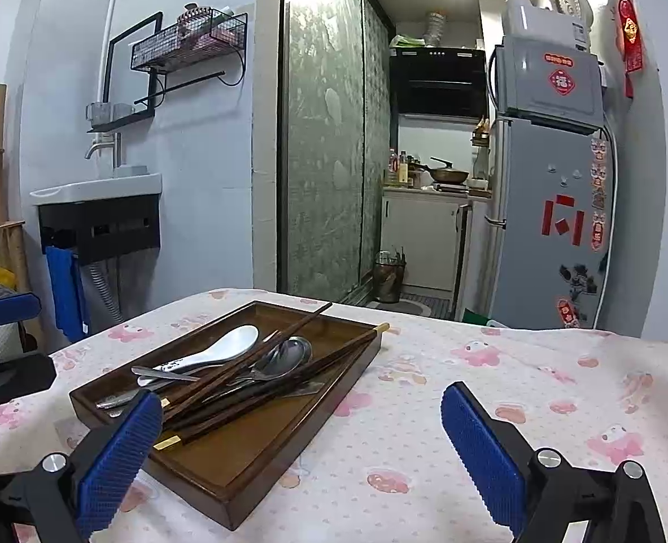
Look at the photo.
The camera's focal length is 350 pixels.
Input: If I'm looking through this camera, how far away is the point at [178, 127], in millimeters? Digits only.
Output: 973
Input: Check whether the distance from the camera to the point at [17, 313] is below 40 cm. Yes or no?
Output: Yes
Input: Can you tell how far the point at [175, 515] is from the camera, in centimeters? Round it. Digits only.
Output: 16
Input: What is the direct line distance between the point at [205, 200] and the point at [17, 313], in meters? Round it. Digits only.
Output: 0.88
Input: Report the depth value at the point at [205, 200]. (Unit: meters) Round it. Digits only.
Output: 0.99
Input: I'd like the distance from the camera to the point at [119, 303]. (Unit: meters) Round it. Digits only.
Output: 1.25
